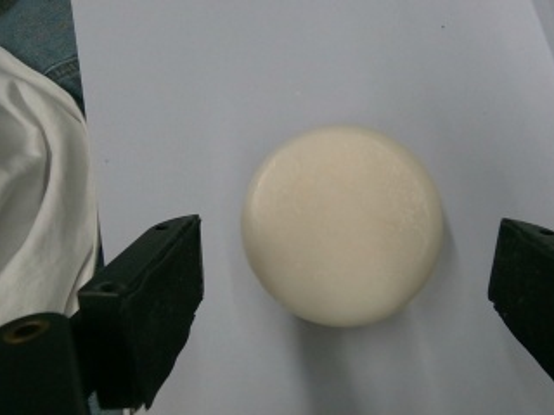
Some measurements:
Please say whether the round cream-white soap bar is narrow enough for gripper fingers that open to 6 inches.
yes
Horizontally in the photo, is the path from the white cloth at [19, 229] to the round cream-white soap bar to the right or to the left?
right
Is the round cream-white soap bar a place that the white cloth at [19, 229] reaches by moving closer to the camera or farther from the camera?
closer
